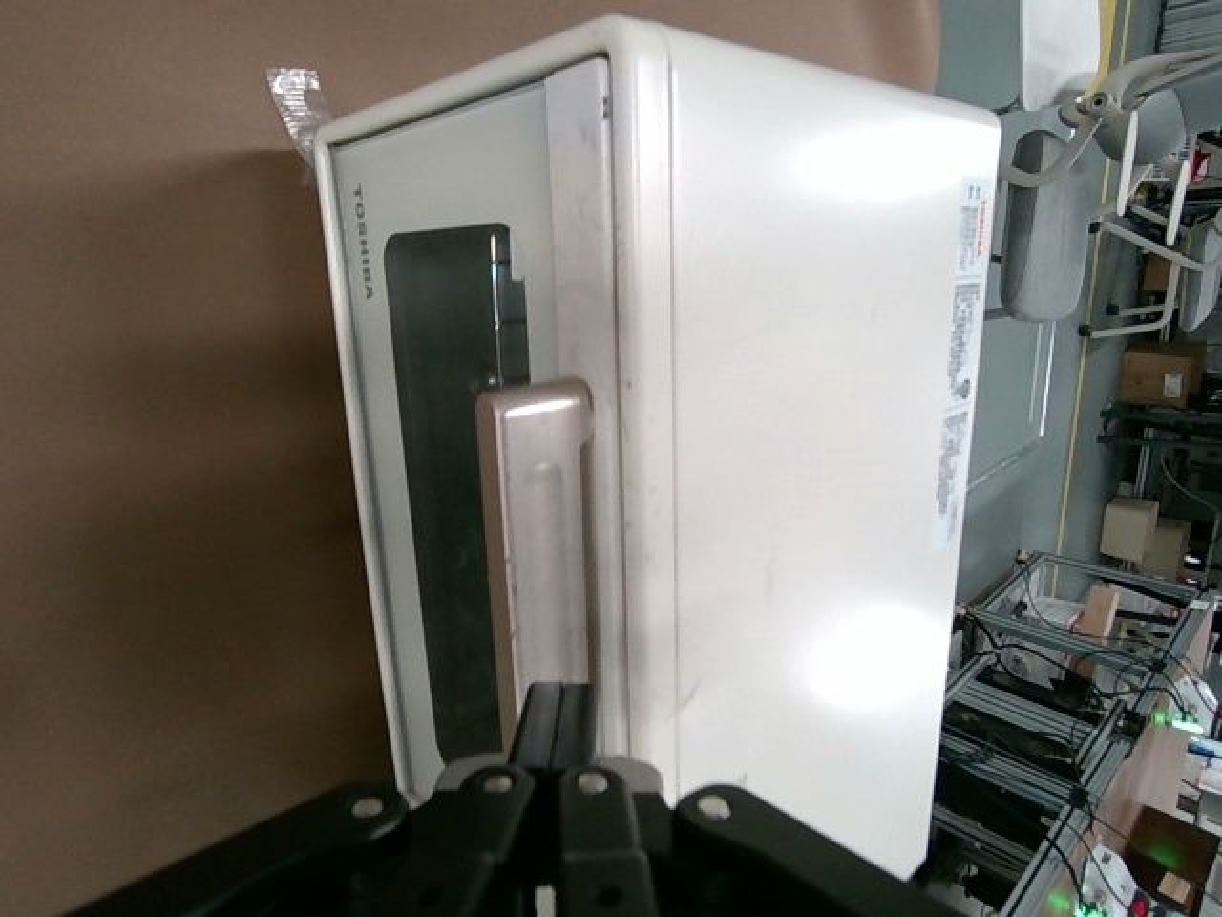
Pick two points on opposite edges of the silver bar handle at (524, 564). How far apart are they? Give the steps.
Real size ≈ 2.4 cm
Edge pixels: (489, 567), (584, 560)
Size in the image = √((584 − 489)² + (567 − 560)²) = 95 px
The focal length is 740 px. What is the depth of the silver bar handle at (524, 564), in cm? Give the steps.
Depth = focal length × real size / size in the image = 740 × 2.4 / 95 = 18.7 cm
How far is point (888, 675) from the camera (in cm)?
29.5
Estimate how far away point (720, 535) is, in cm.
20.4
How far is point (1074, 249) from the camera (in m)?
1.920
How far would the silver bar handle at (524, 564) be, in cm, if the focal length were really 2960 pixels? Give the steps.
Depth = focal length × real size / size in the image = 2960 × 2.4 / 95 = 74.8 cm
